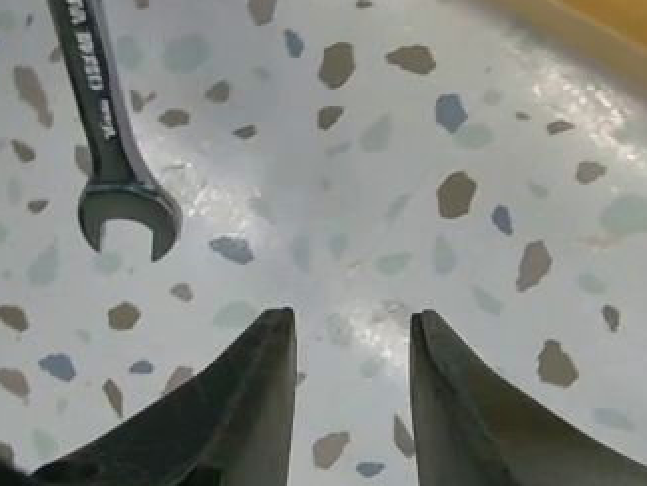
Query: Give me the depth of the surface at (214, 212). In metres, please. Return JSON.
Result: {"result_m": 0.337}
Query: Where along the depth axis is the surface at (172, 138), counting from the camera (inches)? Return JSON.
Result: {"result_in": 13.3}
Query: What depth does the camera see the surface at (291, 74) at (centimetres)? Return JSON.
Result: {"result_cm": 32.2}
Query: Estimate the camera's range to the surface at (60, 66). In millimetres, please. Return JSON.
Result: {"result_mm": 348}
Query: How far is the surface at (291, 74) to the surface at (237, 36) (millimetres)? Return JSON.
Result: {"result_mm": 28}
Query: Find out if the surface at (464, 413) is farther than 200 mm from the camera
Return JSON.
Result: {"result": false}
